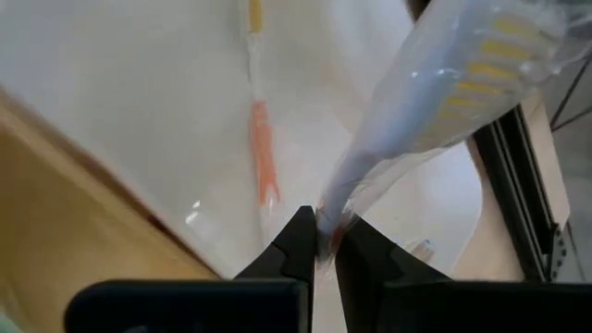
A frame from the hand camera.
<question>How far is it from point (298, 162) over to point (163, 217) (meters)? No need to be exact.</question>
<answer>0.09 meters</answer>
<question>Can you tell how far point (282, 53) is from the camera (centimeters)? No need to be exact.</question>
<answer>19 centimeters</answer>
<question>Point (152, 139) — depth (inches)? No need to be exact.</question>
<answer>6 inches</answer>
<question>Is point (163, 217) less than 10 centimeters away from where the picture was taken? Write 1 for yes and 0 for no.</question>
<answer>0</answer>
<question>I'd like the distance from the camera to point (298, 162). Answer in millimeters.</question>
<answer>200 millimeters</answer>
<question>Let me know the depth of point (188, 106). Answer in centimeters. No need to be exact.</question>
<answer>16 centimeters</answer>
